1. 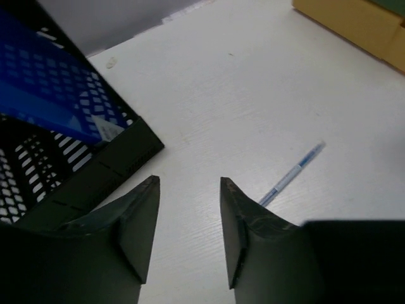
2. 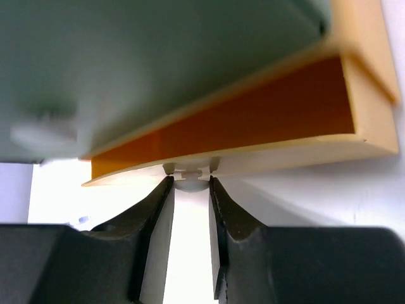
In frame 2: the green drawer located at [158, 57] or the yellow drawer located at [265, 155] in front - the green drawer
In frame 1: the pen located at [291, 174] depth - 0.352 meters
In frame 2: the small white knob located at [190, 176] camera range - 0.143 meters
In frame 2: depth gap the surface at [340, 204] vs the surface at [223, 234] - 0.046 meters
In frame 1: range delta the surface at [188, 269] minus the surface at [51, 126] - 0.050 meters
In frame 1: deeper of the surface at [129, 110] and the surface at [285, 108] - the surface at [129, 110]
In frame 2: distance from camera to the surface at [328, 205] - 0.123 meters
